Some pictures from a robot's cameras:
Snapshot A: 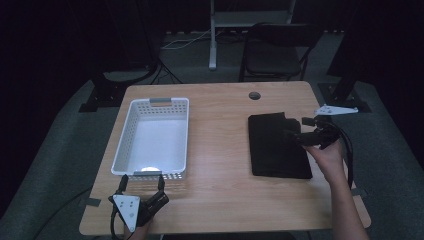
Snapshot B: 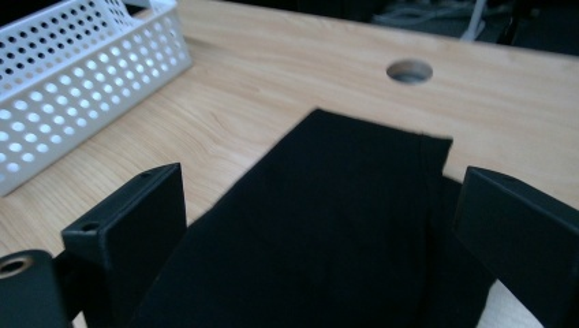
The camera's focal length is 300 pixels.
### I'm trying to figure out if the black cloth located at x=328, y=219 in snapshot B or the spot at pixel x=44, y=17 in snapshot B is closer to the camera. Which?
the black cloth located at x=328, y=219 in snapshot B

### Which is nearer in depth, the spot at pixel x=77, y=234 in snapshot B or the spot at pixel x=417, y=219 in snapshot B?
the spot at pixel x=77, y=234 in snapshot B

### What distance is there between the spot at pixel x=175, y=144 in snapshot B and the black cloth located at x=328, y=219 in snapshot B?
0.189 m

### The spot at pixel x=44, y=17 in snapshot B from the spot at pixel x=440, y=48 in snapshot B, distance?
0.542 m

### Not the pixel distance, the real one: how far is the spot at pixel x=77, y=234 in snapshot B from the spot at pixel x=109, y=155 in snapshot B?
0.305 m

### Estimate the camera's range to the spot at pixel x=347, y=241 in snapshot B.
0.205 m

